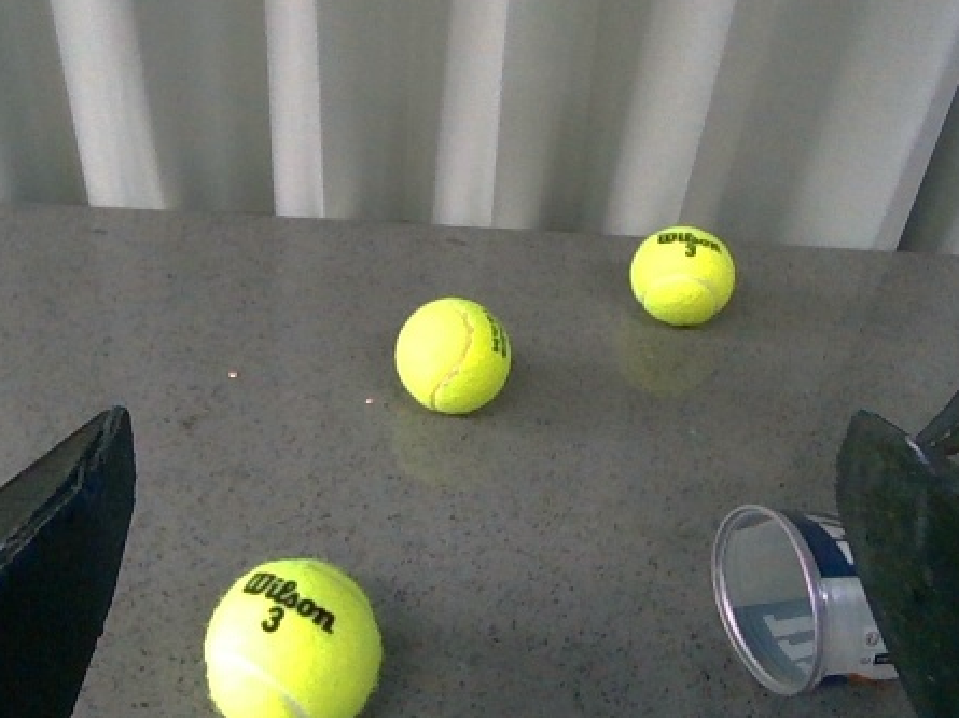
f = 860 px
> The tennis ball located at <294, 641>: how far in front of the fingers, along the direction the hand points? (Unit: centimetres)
roughly 12.4 centimetres
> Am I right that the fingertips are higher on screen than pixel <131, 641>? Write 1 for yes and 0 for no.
1
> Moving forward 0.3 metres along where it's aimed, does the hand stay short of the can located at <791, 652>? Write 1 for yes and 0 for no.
0
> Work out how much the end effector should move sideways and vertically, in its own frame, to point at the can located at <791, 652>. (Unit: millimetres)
right: 166 millimetres, down: 270 millimetres
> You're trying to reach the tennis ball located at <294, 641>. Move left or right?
left
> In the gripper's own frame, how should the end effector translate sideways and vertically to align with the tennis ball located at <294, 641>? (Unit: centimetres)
left: 4.7 centimetres, down: 20.4 centimetres
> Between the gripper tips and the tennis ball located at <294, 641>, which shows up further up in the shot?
the gripper tips
